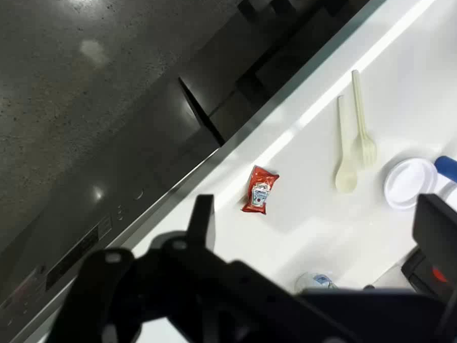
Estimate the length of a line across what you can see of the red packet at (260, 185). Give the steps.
Physical span: about 6.4 cm
Endpoints: (251, 212), (266, 170)
Apparent span = sqrt((266 - 251)^2 + (212 - 170)^2) = 45 px
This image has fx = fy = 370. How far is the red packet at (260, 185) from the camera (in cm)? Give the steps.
Depth = focal length * physical span / apparent span = 370 * 6.4 / 45 = 52.6 cm
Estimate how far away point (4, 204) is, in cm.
128.5
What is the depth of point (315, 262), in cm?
60.4
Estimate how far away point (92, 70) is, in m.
1.200
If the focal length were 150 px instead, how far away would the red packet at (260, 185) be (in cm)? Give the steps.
Depth = focal length * physical span / apparent span = 150 * 6.4 / 45 = 21.3 cm
